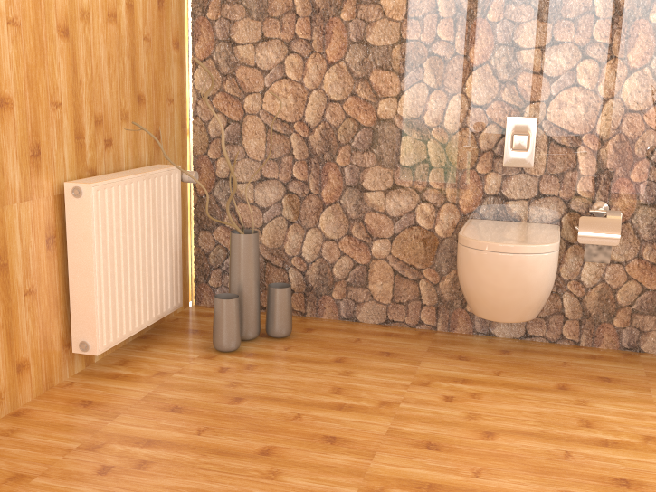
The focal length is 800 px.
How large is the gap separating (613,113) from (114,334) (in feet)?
6.76

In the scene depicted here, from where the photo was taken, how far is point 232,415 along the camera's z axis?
8.38 ft

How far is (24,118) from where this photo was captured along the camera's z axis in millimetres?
2499

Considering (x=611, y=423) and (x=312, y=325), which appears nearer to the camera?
(x=611, y=423)

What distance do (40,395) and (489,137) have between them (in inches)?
77.5

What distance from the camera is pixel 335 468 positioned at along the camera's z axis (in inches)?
87.3

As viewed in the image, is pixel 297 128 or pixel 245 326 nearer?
pixel 245 326

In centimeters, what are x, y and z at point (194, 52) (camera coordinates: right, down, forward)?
(-59, -85, 354)

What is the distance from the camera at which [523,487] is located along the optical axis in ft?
7.02

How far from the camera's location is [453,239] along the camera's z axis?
339 centimetres

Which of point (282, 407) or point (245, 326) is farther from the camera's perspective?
point (245, 326)

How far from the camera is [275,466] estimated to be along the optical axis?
7.29ft

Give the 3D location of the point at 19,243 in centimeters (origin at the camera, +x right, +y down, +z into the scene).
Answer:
(-97, -1, 251)

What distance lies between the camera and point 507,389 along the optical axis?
9.34 ft

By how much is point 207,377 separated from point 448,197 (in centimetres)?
125

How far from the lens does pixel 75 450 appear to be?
7.47ft

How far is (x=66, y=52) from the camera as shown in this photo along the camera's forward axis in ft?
8.82

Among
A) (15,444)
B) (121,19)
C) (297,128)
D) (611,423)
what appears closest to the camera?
(15,444)

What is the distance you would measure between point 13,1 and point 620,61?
2158mm

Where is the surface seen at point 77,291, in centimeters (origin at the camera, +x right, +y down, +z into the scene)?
(-86, 16, 275)

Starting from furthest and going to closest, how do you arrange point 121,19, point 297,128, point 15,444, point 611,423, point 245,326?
point 297,128 > point 245,326 > point 121,19 > point 611,423 > point 15,444

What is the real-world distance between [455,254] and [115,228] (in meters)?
1.41

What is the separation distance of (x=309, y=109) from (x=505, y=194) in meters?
0.90
